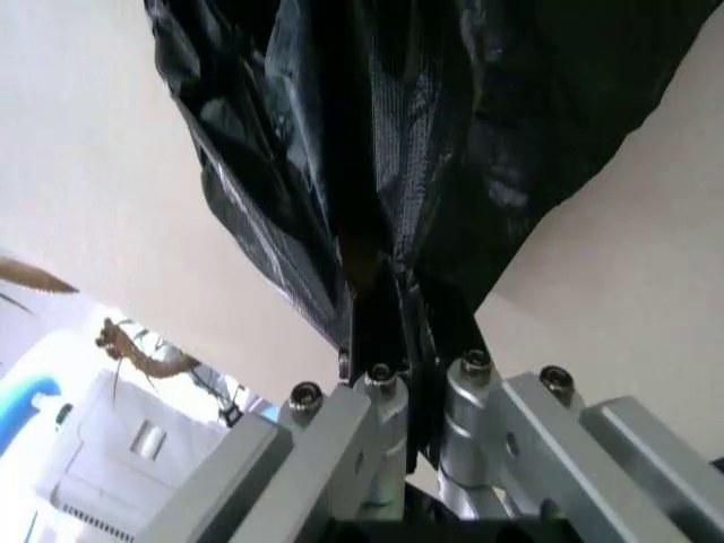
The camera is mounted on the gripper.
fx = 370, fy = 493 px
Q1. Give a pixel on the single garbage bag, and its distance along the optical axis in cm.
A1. (390,267), 12.2 cm

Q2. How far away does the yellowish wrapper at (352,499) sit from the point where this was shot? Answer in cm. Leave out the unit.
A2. Not in the image.

